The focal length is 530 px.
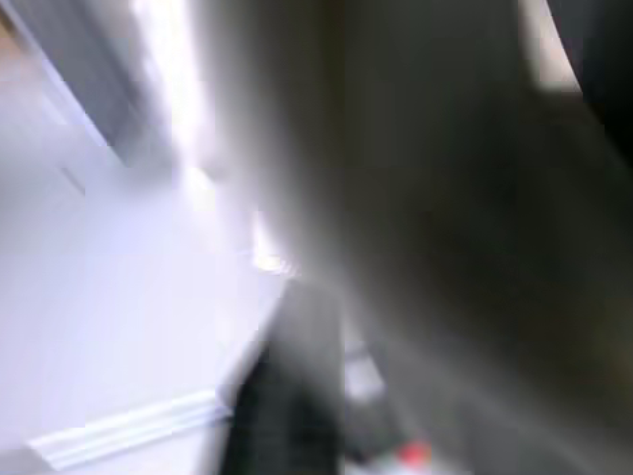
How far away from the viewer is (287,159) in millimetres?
76

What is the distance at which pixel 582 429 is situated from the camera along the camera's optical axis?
6.4cm

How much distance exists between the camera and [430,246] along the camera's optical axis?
0.075m

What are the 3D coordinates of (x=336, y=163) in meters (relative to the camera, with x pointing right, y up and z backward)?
(0.003, 0.011, -0.077)

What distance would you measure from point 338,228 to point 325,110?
0.062ft

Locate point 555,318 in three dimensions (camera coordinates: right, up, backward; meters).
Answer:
(0.034, -0.011, -0.073)

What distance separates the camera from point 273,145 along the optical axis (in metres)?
0.076

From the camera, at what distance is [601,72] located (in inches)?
3.98

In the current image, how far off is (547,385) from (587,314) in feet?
0.051

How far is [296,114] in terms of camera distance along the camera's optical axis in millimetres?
77

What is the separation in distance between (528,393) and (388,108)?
0.047m

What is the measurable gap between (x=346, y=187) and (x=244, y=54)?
0.97 inches

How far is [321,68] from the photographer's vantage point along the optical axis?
0.080 metres

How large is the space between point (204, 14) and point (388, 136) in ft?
0.109

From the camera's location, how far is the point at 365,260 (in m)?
0.072

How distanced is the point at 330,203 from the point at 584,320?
4.1 centimetres

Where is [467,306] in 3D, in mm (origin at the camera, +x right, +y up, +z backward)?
(20, -9, -71)

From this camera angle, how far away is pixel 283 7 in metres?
0.079
